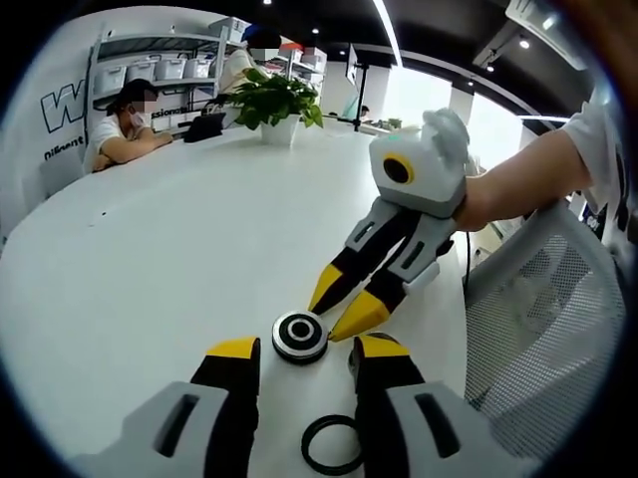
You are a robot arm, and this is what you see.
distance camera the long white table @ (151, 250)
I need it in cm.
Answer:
I'd say 20.8 cm.
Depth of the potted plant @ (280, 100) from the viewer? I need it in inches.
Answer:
The potted plant @ (280, 100) sits about 23.3 in away.
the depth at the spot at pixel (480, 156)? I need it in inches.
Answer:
About 139.1 in from the camera.
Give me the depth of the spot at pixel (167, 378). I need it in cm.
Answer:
Roughly 10.5 cm.
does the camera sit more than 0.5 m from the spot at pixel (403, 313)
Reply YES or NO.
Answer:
NO
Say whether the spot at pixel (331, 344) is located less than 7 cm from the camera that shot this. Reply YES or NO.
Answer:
NO
